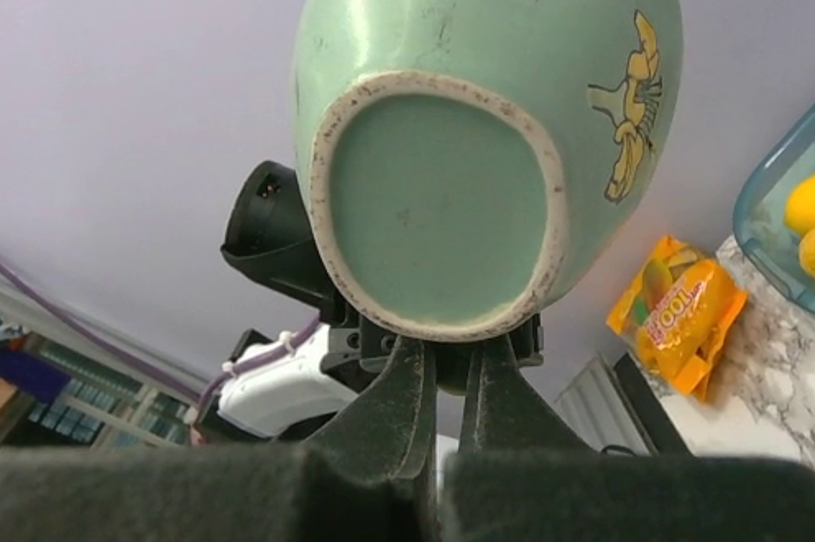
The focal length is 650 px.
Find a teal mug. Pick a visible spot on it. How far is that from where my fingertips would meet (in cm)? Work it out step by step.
Where the fingertips would meet: pixel (462, 335), depth ≈ 14.9 cm
Teal mug: pixel (490, 48), depth ≈ 8.9 cm
Ahead = object depth − fingertip depth = 8.9 − 14.9 = -6.0 cm
Right of the fingertips ≈ 0.6 cm
Down from the fingertips ≈ -4.7 cm
Straight-line distance = √(ahead² + right² + down²) = √((-6.0)² + 0.6² + (-4.7)²) = 7.6 cm
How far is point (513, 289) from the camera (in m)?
0.10
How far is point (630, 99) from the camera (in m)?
0.10
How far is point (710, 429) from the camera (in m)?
0.64
